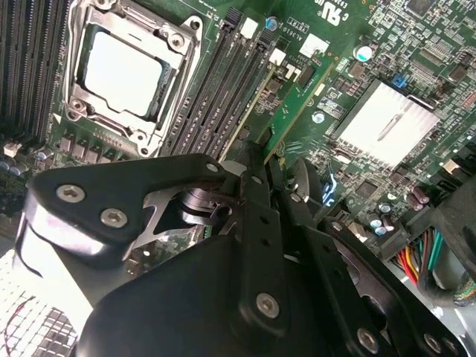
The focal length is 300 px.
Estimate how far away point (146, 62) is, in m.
0.18
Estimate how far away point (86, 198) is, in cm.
7.5
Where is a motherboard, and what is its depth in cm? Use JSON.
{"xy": [359, 88], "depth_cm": 18.0}
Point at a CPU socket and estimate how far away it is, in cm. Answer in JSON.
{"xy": [132, 61], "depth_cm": 17.8}
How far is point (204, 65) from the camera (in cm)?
18.1
